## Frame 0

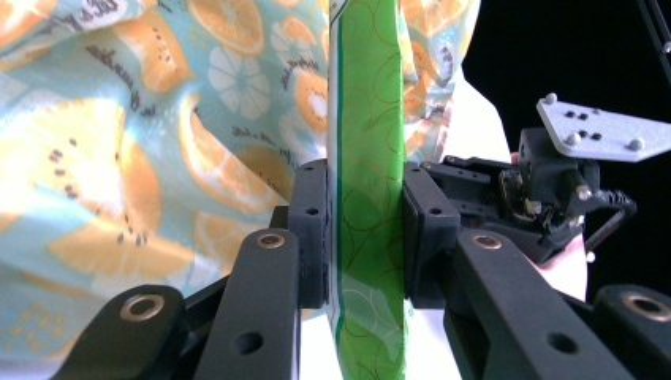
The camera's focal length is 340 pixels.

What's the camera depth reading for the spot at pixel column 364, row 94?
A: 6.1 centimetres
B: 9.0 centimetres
B

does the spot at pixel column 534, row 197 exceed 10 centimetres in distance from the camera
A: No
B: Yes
B

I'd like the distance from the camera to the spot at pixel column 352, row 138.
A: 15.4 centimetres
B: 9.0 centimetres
B

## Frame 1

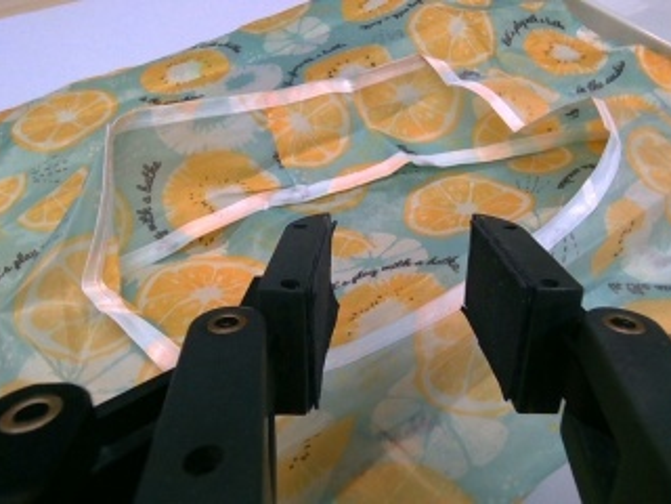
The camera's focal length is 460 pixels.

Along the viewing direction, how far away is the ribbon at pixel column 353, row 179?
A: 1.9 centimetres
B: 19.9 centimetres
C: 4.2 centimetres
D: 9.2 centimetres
B

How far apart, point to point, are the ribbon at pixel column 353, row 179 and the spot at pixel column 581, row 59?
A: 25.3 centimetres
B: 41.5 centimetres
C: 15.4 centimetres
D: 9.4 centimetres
C

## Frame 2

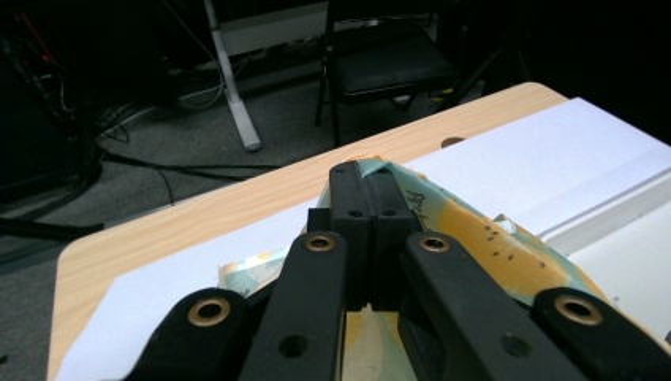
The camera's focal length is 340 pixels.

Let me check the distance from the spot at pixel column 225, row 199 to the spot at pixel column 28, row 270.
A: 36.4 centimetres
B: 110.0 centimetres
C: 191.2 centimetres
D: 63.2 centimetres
B

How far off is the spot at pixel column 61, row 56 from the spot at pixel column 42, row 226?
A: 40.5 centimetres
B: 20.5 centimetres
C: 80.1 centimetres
C

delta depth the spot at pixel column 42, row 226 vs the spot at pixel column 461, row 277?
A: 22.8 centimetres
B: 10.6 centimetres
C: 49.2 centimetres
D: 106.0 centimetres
D

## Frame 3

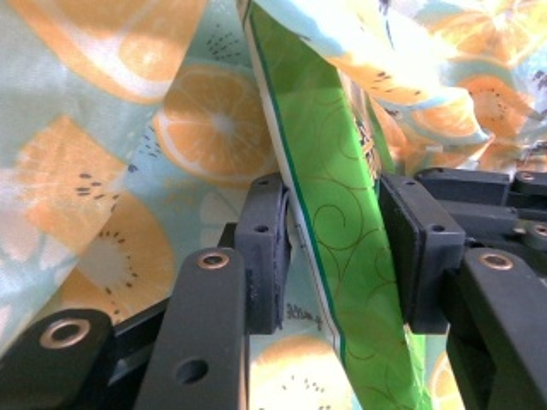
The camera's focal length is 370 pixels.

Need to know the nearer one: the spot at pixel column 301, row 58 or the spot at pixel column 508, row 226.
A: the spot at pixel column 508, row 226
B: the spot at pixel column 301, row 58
B

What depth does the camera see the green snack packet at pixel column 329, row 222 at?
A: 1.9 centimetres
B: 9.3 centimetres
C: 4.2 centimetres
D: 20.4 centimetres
B

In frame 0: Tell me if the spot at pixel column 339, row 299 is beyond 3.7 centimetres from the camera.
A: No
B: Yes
B

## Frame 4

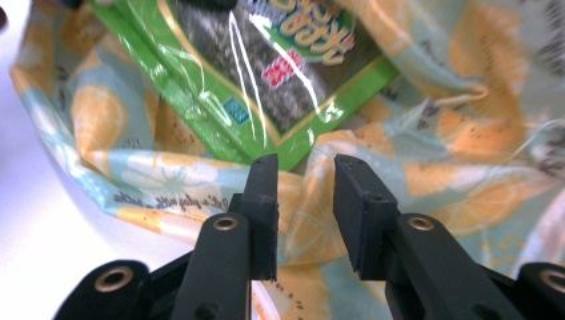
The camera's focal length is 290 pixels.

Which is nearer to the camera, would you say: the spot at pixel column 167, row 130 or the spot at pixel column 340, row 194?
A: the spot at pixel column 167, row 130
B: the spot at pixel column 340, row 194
B

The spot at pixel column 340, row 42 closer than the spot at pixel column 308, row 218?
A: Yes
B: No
B

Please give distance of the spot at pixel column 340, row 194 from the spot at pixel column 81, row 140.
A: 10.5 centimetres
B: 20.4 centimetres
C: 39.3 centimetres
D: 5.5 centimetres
A

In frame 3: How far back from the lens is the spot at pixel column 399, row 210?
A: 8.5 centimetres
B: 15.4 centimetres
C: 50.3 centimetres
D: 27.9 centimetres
A

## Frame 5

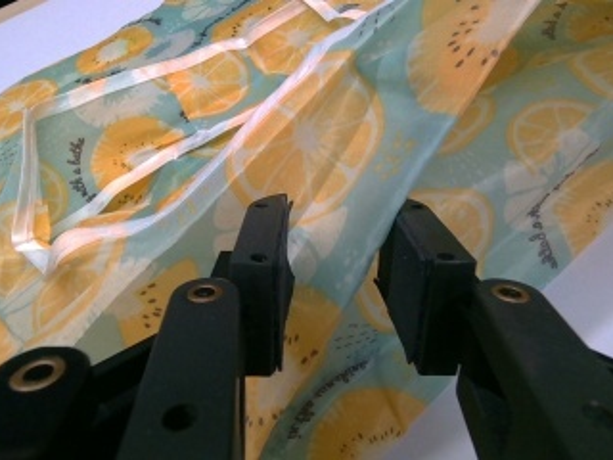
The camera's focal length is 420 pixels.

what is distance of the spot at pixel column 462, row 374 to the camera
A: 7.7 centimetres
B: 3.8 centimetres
A

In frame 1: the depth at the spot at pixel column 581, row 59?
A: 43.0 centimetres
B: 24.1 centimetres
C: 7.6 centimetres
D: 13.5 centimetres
B

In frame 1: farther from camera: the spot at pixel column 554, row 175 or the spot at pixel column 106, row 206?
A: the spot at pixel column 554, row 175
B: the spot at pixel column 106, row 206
A

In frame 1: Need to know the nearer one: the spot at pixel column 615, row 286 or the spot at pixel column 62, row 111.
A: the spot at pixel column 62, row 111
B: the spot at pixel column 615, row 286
B

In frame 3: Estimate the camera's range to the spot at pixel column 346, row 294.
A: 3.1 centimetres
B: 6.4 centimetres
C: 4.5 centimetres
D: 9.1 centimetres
D

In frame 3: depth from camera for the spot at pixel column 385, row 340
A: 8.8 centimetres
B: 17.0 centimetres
A

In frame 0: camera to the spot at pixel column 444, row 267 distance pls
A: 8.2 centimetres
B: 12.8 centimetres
A

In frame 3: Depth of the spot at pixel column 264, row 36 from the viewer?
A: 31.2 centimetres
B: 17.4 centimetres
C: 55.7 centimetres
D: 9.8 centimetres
D

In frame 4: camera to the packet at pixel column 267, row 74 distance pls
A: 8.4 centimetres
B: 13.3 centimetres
B

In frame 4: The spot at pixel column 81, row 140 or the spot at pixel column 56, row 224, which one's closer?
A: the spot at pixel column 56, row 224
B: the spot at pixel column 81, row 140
B

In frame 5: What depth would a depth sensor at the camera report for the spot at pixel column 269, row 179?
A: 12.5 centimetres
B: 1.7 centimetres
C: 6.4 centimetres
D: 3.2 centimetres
A

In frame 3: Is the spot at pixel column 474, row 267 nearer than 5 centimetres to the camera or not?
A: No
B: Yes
A

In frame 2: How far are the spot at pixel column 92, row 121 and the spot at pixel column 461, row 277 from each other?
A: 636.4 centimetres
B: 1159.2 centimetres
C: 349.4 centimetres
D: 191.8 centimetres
D

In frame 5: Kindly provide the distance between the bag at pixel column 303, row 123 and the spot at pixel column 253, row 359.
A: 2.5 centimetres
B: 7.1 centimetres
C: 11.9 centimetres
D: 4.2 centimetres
B

